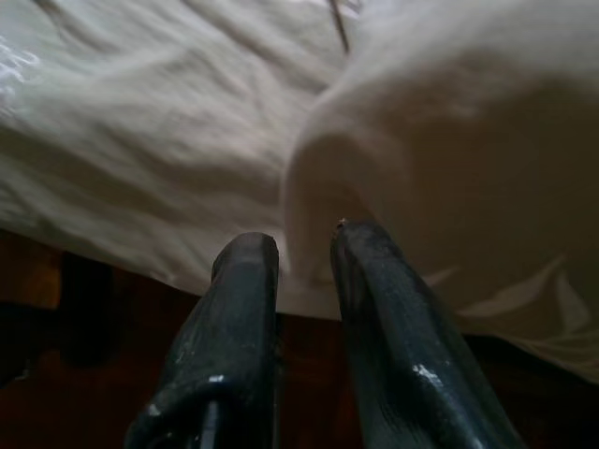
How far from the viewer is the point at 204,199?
212 millimetres

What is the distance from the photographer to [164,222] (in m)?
0.225

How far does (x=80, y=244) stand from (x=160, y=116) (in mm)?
110

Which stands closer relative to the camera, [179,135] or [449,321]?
[449,321]

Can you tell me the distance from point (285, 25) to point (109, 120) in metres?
0.109

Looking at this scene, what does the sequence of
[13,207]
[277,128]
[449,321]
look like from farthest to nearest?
[13,207], [277,128], [449,321]

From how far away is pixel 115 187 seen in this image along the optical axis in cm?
21.5

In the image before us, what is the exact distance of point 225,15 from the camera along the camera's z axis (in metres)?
0.207

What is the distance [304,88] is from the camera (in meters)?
0.202

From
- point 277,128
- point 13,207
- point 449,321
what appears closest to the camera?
point 449,321

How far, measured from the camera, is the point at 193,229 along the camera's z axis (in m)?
0.225

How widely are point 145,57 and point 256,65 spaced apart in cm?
6.2

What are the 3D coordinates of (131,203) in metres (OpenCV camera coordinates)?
(-0.097, -0.009, 0.220)

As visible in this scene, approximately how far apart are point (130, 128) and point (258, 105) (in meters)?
0.071

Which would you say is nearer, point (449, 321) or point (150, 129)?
point (449, 321)

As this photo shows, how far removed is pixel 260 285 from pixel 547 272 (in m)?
0.124

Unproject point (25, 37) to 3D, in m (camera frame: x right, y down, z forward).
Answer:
(-0.151, -0.101, 0.210)

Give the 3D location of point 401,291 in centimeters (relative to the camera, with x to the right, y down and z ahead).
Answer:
(1.8, 1.2, 6.4)

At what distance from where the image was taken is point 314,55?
20.3 centimetres

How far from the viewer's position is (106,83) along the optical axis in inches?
8.11

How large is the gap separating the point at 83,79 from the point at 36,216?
0.095m

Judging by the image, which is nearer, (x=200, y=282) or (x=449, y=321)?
(x=449, y=321)

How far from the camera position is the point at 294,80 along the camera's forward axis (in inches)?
7.99
